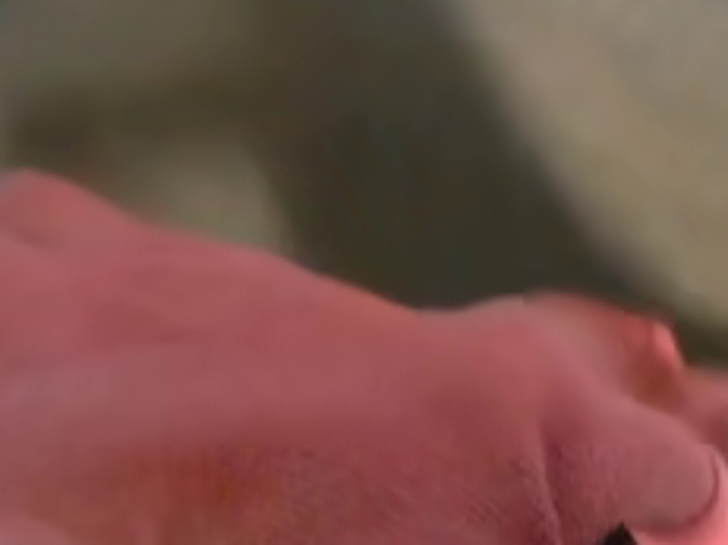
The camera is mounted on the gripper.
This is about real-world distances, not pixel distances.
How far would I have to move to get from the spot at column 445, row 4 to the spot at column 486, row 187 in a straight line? 6.5 centimetres.
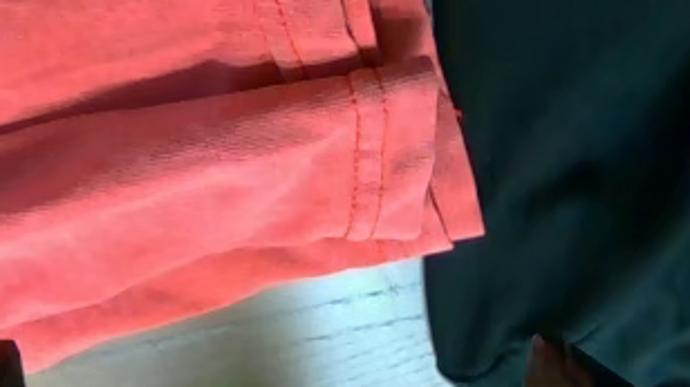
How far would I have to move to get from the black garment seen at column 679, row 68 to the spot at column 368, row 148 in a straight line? 7.9 centimetres.
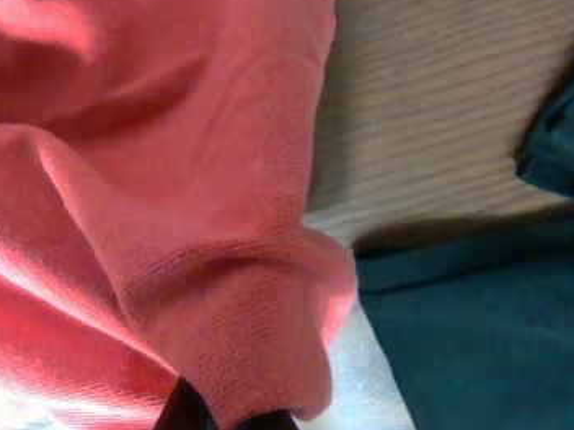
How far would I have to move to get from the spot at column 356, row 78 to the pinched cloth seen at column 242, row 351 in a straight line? 13.4 centimetres.
